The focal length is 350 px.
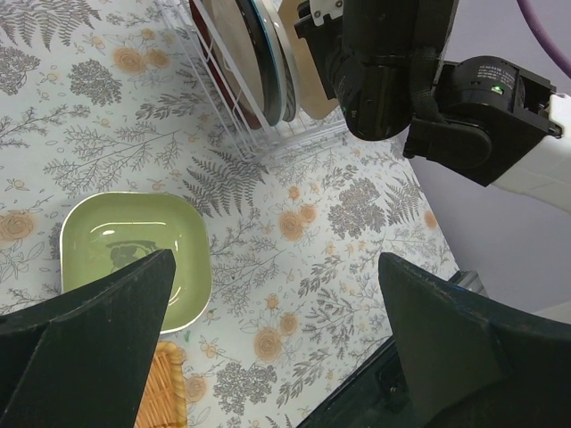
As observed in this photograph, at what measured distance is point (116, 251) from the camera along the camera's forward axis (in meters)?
0.368

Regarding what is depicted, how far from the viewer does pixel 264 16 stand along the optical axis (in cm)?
34.5

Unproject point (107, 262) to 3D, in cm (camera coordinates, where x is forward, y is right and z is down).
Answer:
(36.0, -17.7, 4.7)

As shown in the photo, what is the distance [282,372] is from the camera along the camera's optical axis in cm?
45.1

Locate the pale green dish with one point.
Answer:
(135, 254)

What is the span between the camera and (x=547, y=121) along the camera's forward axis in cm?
22.2

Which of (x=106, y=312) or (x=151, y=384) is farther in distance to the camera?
(x=151, y=384)

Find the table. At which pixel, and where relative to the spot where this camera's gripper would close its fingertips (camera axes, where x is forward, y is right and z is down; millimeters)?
[339,205], offset (447, 105, -38)

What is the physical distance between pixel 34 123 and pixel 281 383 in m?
0.419

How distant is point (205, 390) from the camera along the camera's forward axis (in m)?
0.393

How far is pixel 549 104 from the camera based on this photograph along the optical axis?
237 millimetres

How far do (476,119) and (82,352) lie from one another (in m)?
0.248

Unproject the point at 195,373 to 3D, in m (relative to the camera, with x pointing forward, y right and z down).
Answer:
(0.392, -0.093, 0.176)

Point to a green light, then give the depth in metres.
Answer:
[496, 88], 0.228 metres

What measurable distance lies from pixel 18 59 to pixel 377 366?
0.619m

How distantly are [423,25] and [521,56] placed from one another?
1.702ft

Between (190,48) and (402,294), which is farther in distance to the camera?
(190,48)

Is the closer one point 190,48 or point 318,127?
point 190,48

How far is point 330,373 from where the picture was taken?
1.612 feet

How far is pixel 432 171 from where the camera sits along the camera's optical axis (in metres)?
0.763

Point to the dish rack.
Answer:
(259, 135)
